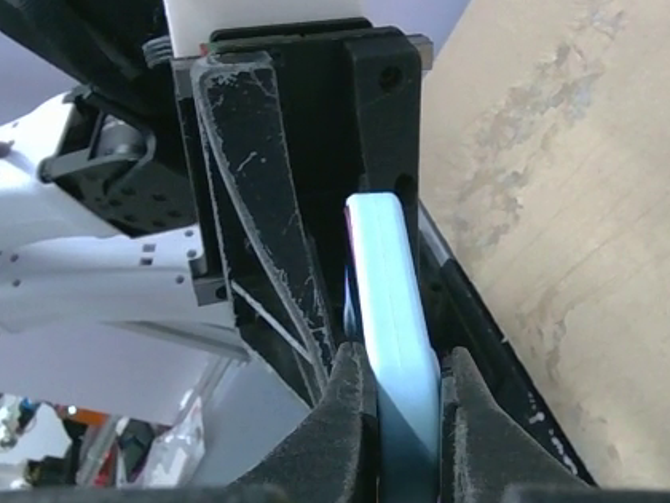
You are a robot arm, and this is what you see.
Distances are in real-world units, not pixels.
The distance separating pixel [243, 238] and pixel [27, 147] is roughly 0.187 m.
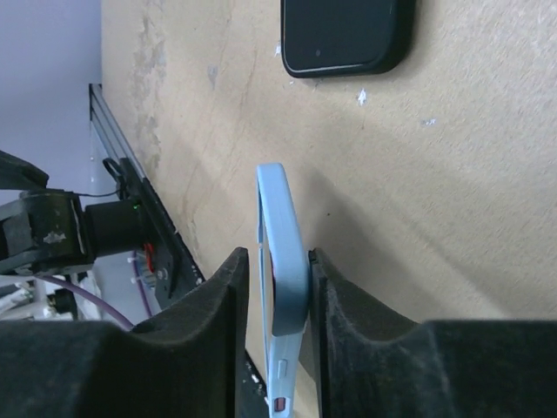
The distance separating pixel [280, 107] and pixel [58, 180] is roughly 0.612 m.
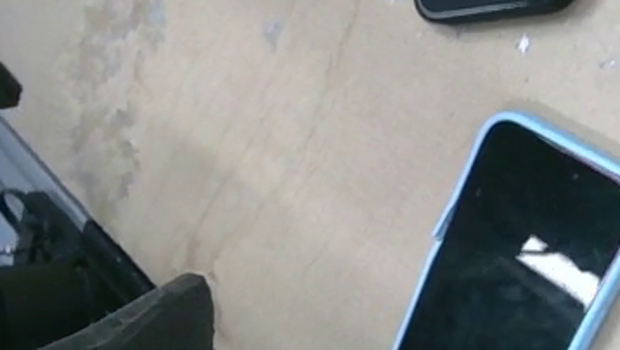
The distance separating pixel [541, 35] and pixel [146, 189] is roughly 0.290 m.
